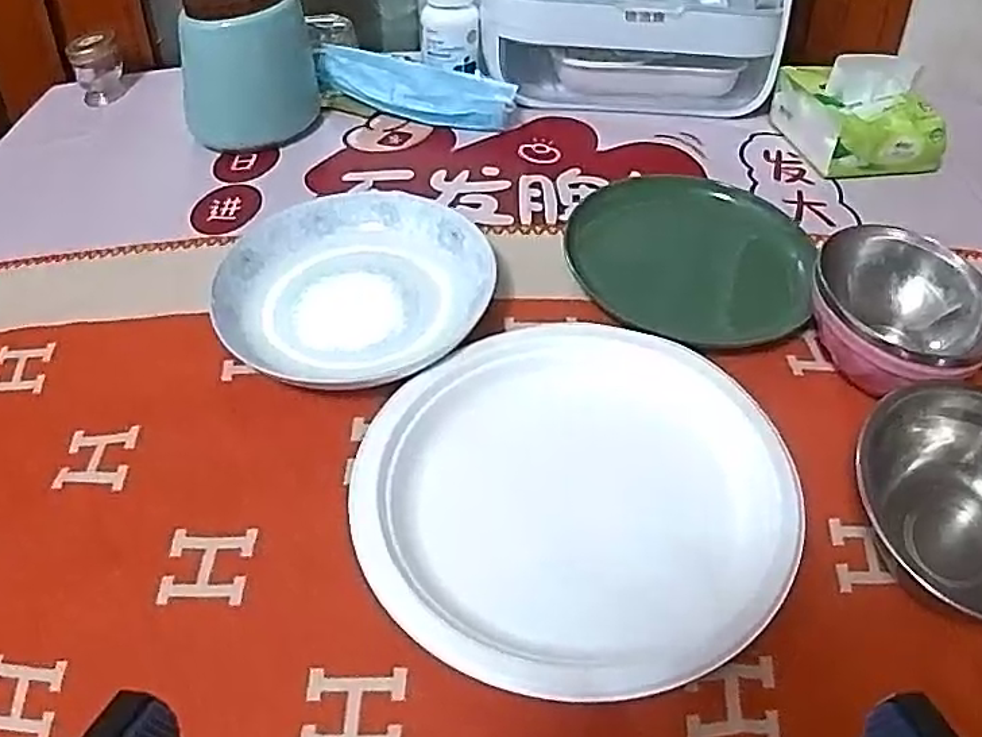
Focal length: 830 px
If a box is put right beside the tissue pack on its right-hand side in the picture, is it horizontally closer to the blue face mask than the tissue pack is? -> no
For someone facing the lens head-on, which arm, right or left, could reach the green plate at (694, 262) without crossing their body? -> left
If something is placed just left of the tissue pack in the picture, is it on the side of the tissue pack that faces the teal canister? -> yes
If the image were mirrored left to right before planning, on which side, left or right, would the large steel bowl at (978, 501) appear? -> left
